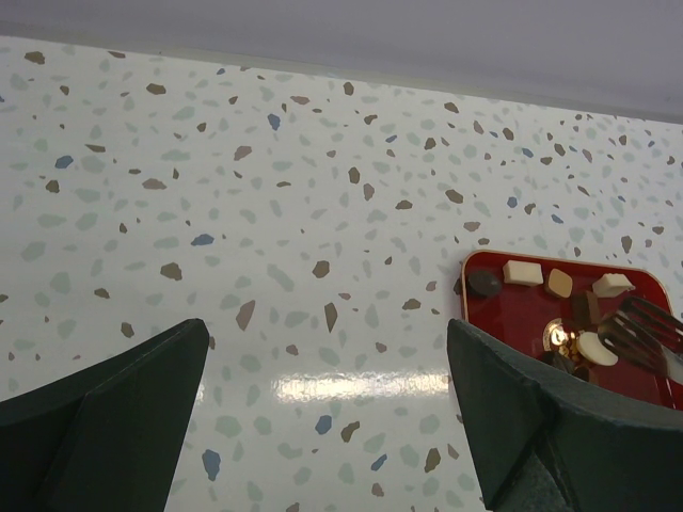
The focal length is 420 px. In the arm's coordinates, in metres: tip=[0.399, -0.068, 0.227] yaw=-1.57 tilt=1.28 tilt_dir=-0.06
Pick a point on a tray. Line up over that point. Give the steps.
Tray: pixel (515, 315)
Where the gripper would land: (284, 397)
Error right in the image ≈ 0.222 m
Error up in the image ≈ 0.082 m
Image right, in the arm's axes = (cos(yaw), sin(yaw)) = (cos(-1.57), sin(-1.57)) = (0.001, -1.000)
Image up, in the arm's axes = (-sin(yaw), cos(yaw)) = (1.000, 0.001)
Move = error right × image right + error up × image up = 0.222 × (0.001, -1.000) + 0.082 × (1.000, 0.001) = (0.082, -0.222) m
Target = tip + move = (0.399, -0.068) + (0.082, -0.222) = (0.481, -0.290) m
Length of the move = √(0.082² + (-0.222)²) = 0.237 m
Lined up before moving (within 0.02 m)? 0.237 ≥ 0.02, so no
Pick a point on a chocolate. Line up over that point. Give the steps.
Chocolate: pixel (485, 285)
Where the gripper would land: (284, 397)
Error right in the image ≈ 0.182 m
Error up in the image ≈ 0.104 m
Image right, in the arm's axes = (cos(yaw), sin(yaw)) = (cos(-1.57), sin(-1.57)) = (0.001, -1.000)
Image up, in the arm's axes = (-sin(yaw), cos(yaw)) = (1.000, 0.001)
Move = error right × image right + error up × image up = 0.182 × (0.001, -1.000) + 0.104 × (1.000, 0.001) = (0.104, -0.182) m
Target = tip + move = (0.399, -0.068) + (0.104, -0.182) = (0.503, -0.250) m
Length of the move = √(0.104² + (-0.182)²) = 0.210 m
Lined up before moving (within 0.02 m)? 0.210 ≥ 0.02, so no
